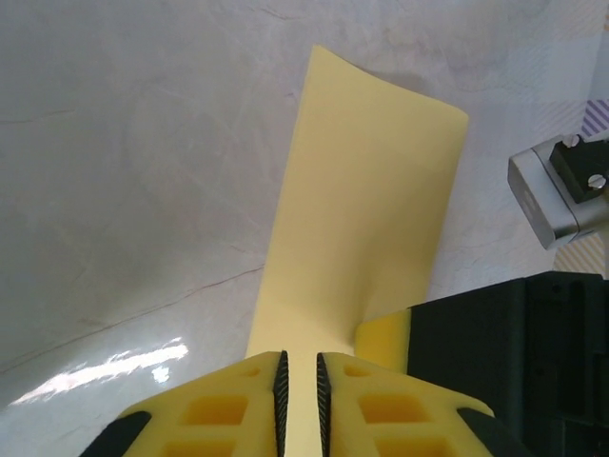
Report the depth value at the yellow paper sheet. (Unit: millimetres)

Close to 169 mm.

